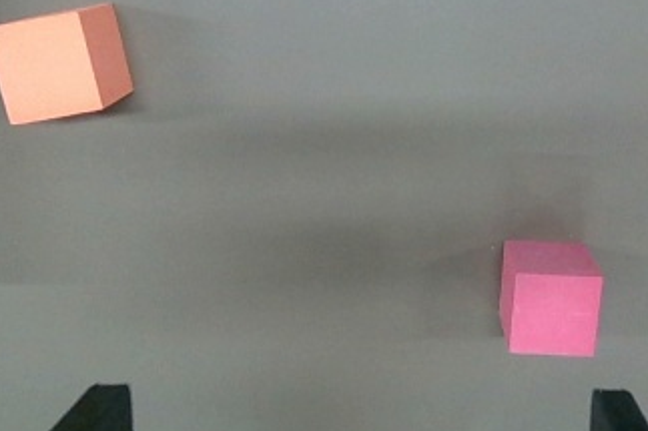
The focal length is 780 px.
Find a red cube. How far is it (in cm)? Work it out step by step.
Pixel: (548, 295)
Endpoints: (551, 241), (551, 355)
Span in pixels = 355 − 241 = 114 px
Real span ≈ 7.9 cm
Distance = focal length × real span / span in pixels = 780 × 7.9 / 114 = 54.1 cm
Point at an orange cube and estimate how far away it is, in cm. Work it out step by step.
Pixel: (59, 63)
Endpoints: (49, 15), (71, 117)
Span in pixels = √((71 − 49)² + (117 − 15)²) = 104 px
Real span ≈ 6.3 cm
Distance = focal length × real span / span in pixels = 780 × 6.3 / 104 = 47.2 cm
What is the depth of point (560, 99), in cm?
54.3
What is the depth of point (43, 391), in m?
0.587
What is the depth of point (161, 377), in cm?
58.6
